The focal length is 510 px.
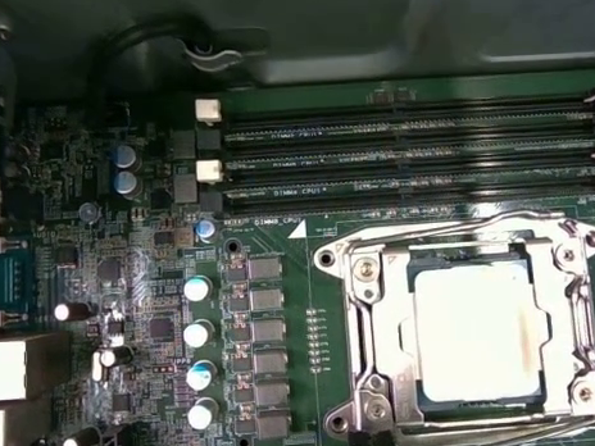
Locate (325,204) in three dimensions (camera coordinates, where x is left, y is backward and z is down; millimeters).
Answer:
(-10, -178, -6)

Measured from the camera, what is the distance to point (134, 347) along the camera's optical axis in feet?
0.570

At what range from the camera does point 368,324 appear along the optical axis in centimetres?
16.9

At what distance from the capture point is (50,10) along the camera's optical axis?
0.130 m

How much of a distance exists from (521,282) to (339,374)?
0.225 feet

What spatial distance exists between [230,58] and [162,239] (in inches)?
2.58

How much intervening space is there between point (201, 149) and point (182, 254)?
0.039 meters

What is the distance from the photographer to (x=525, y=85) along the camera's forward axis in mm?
182

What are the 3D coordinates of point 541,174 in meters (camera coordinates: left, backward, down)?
(-0.087, -0.177, -0.017)

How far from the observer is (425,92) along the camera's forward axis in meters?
0.182

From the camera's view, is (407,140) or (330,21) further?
(407,140)

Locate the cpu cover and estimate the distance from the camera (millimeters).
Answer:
(473, 326), 165 millimeters

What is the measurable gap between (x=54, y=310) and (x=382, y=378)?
0.114m

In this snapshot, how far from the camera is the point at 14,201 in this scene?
0.164m

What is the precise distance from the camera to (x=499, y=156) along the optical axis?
178 millimetres

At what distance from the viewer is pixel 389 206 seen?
0.582 ft
